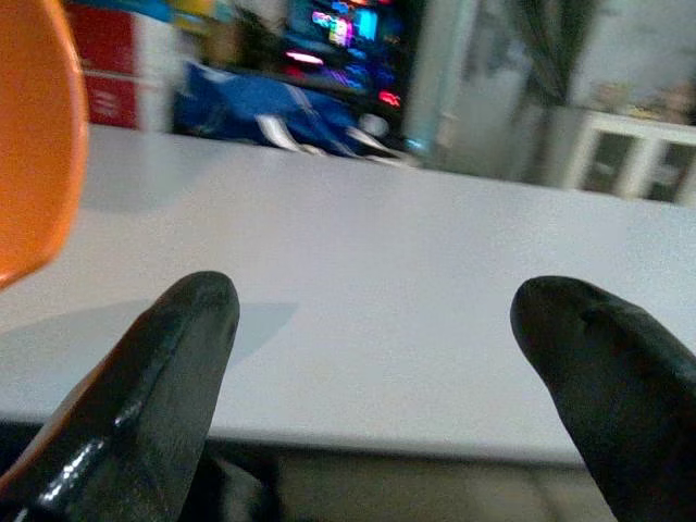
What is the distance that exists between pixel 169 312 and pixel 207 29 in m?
1.09

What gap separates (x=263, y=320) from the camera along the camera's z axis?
0.917ft

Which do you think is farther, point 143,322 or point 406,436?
point 406,436

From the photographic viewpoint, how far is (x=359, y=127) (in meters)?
1.09

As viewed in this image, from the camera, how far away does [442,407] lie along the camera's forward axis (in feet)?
0.74

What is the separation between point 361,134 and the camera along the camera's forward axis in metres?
1.02

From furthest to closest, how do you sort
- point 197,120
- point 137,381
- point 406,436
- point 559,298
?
point 197,120
point 406,436
point 559,298
point 137,381

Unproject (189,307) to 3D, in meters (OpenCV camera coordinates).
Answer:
(-0.027, 0.009, 0.076)

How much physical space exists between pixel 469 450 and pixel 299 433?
79mm

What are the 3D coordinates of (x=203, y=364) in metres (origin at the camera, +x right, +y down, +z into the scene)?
(-0.026, 0.019, 0.079)

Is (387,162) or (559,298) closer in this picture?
(559,298)

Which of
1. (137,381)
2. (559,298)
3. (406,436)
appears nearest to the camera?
(137,381)

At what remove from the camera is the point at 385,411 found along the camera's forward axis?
21.8cm

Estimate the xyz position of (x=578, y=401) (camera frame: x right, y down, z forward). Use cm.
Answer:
(4.3, 2.7, 8.2)

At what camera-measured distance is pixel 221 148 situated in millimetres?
772

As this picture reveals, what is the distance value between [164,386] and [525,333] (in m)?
0.08

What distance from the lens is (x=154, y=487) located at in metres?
0.06

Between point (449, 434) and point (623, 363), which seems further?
point (449, 434)

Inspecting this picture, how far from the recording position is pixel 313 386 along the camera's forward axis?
0.23m

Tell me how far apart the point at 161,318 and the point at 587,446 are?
7.8cm

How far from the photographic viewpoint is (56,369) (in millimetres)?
214

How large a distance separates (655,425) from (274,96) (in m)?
0.95

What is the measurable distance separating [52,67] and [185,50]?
3.079 feet
